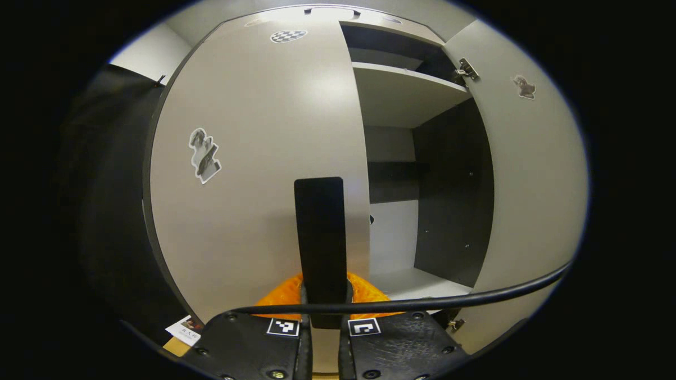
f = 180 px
**Less than 50 mm between the lens and the door handle at (x=319, y=237)?**
no

**Find the distance between the shelf at (x=403, y=95) and the camera. A rough figure will do.**
Depth: 275 mm.

**Checking: how far is the shoe sticker at (x=204, y=155) from my camera right now? A rough figure will do.**
Roughly 143 mm from the viewpoint.

**Is the spot at pixel (x=291, y=88) or is the spot at pixel (x=441, y=187) the farther one from the camera?**
The spot at pixel (x=441, y=187), it's more distant.

**Compute the norm of the vector from the shelf at (x=403, y=95) to the shoe sticker at (x=204, y=155). A rough figure will do.**
Best guess: 331 mm.

**Give me the direct distance from the spot at pixel (x=214, y=228) to the door handle at (x=319, y=237). A rough figure will do.**
They're about 118 mm apart.

**Using depth, how far is the spot at pixel (x=208, y=147) from the spot at pixel (x=295, y=264)? A rough figure will do.**
Somewhere around 160 mm.

